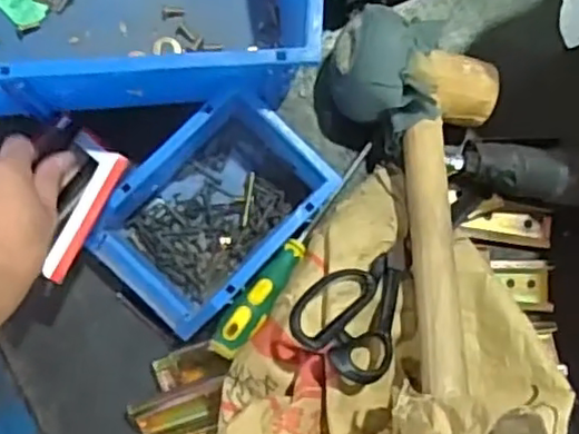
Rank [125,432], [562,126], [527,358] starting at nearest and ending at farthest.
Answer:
[527,358] < [125,432] < [562,126]

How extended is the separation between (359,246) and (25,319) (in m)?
0.291

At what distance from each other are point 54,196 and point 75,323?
0.136 m

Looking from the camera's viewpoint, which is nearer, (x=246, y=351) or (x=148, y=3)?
(x=246, y=351)

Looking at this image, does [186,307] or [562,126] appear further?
[562,126]

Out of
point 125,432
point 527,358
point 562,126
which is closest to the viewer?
point 527,358

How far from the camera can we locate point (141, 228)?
62.3cm

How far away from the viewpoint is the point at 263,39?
64.8cm

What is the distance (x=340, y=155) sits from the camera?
25.90 inches

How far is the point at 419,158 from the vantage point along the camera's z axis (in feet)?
1.851

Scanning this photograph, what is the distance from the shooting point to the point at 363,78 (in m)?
0.580

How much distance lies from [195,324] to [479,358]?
0.229 metres

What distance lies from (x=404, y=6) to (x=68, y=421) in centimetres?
47.7

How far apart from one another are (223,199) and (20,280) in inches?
8.04

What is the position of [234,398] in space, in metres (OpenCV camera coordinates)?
(-0.043, 0.143, 0.566)

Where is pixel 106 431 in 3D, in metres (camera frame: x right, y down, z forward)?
(-0.157, 0.184, 0.622)

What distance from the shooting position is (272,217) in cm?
62.4

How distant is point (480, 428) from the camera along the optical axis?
38.3cm

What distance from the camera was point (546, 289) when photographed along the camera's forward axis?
656 mm

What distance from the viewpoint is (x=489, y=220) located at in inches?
25.93

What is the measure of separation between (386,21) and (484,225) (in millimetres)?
210

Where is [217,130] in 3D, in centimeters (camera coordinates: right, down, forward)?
(-6.4, -7.6, 63.9)

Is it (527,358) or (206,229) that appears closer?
(527,358)
